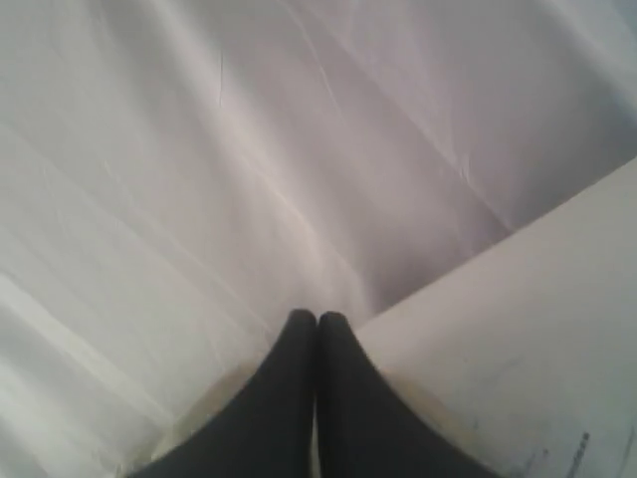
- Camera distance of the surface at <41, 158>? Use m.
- Approx. 0.733m.
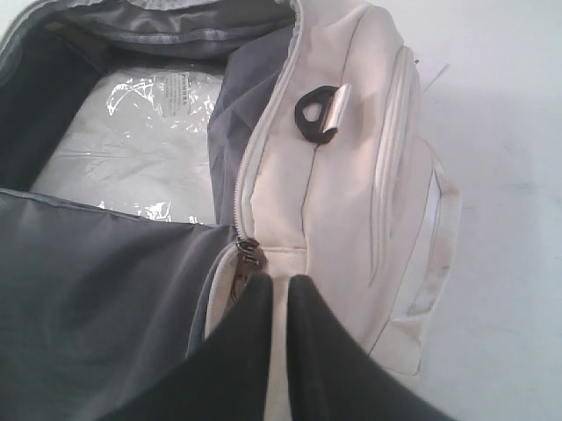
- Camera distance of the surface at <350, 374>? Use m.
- Approx. 0.072m.
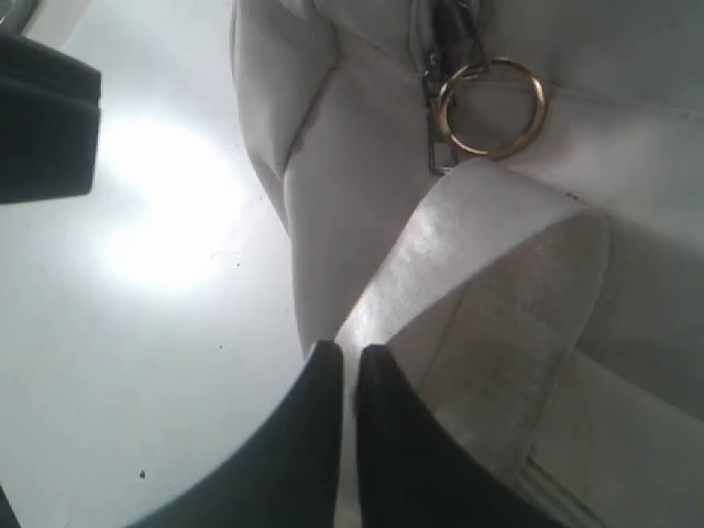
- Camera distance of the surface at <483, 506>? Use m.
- Approx. 0.063m.
